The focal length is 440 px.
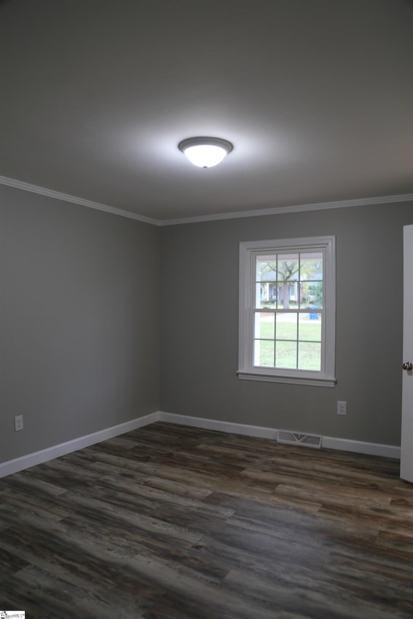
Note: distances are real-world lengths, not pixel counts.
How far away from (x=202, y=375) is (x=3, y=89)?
12.0ft

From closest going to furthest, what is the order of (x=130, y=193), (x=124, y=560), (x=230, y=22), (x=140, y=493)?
(x=230, y=22) < (x=124, y=560) < (x=140, y=493) < (x=130, y=193)

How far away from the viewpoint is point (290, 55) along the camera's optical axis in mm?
1774

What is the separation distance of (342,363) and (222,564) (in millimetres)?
2473

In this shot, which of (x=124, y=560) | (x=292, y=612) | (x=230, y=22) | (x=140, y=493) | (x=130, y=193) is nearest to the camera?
(x=230, y=22)

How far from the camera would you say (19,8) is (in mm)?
1506

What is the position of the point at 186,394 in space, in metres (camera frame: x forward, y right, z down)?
(5.23, -0.23, 1.01)

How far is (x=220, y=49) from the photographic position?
1.73m

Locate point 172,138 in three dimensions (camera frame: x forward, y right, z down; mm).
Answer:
(2658, -203, -1028)

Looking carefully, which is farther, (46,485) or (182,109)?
(46,485)

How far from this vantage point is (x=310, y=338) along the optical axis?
15.1 feet

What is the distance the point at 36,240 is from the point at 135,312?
4.91ft

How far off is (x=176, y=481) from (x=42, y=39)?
3.09 m

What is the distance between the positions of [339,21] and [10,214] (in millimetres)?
2968

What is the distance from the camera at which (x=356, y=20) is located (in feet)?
5.09

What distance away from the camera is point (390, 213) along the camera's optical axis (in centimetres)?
414

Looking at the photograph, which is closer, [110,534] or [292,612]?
[292,612]

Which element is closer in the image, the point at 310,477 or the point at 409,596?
the point at 409,596

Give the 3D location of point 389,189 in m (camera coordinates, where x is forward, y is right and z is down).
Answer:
(3.88, 1.60, -1.05)

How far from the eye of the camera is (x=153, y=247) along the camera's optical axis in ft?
17.5

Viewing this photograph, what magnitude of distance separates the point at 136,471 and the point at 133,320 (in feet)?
5.83

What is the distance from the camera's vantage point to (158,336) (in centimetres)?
542

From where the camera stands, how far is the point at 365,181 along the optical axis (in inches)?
142
